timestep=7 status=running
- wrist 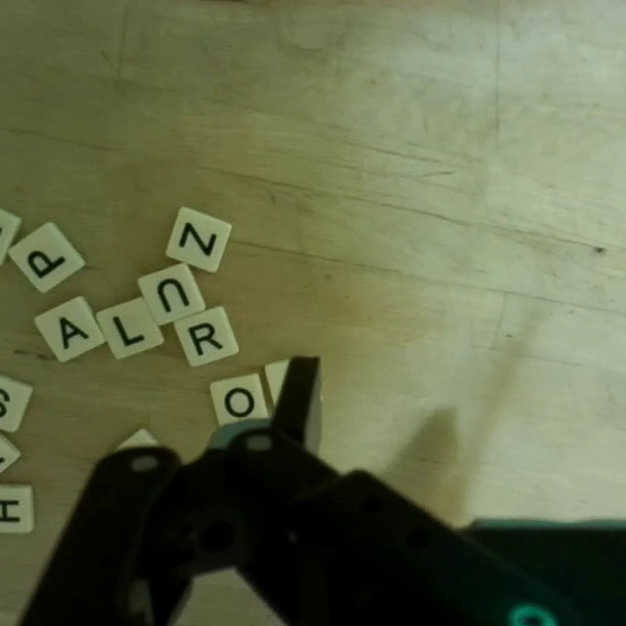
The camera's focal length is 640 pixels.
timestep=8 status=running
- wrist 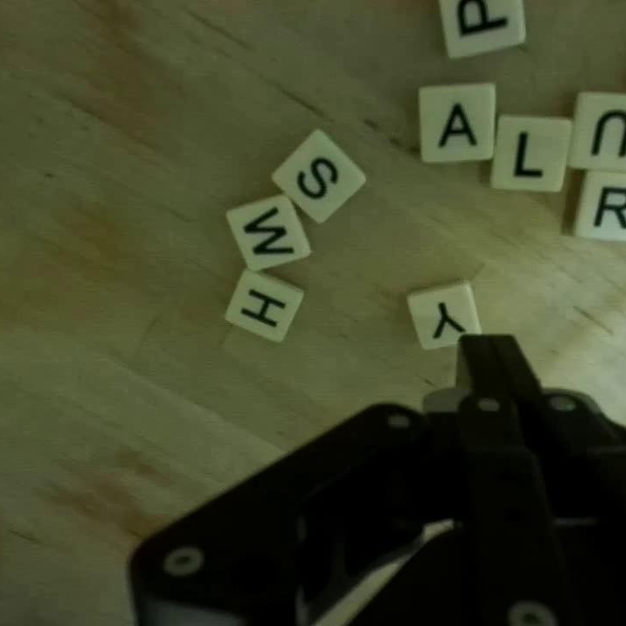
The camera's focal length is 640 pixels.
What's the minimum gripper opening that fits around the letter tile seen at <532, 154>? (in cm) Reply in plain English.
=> It's about 1.9 cm across.
